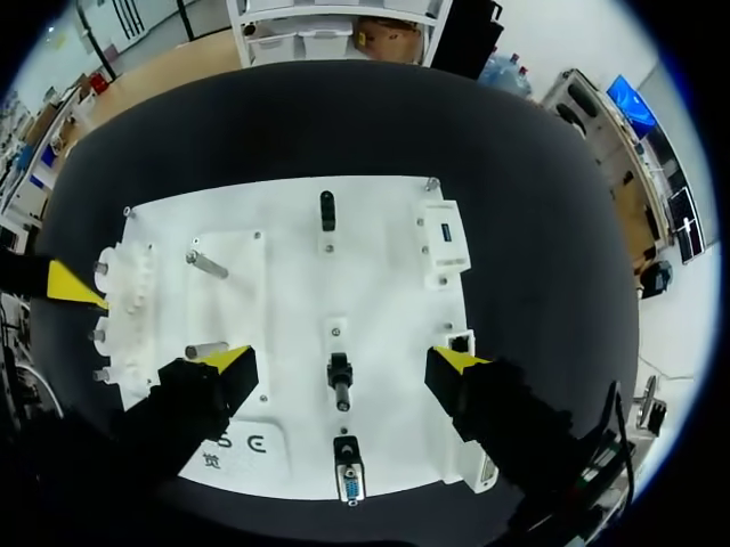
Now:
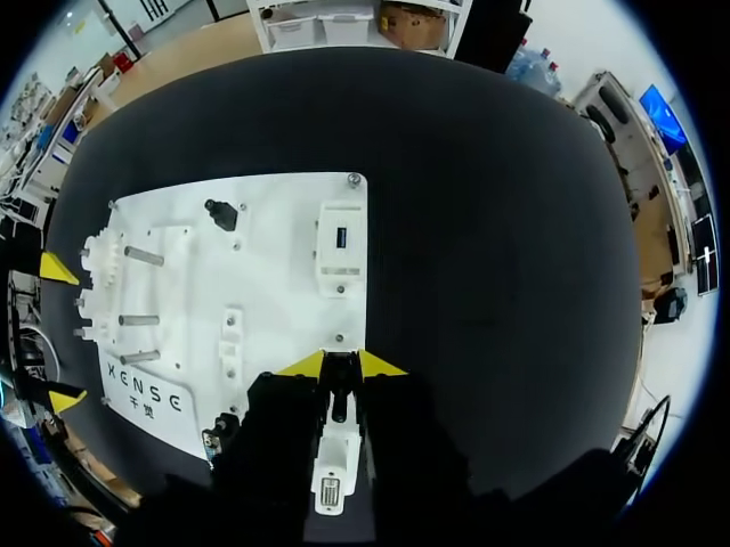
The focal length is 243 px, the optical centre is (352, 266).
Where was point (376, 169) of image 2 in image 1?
[442, 175]
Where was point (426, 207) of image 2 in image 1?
[485, 208]
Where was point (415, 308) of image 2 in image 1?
[495, 290]
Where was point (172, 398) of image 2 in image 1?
[252, 439]
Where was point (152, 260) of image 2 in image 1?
[214, 271]
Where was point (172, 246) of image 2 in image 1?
[239, 254]
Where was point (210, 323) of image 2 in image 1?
[302, 338]
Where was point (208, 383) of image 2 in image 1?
[302, 410]
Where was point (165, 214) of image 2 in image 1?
[217, 219]
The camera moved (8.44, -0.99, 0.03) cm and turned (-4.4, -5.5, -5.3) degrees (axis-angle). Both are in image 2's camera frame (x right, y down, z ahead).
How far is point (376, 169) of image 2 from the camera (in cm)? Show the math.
Same point in image 1: (442, 175)
Lens distortion: too large to triangulate
Depth by eye ≈ 17.5 cm
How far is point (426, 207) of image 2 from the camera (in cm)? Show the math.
Same point in image 1: (485, 208)
Lens distortion: too large to triangulate
Depth by eye ≈ 16.9 cm
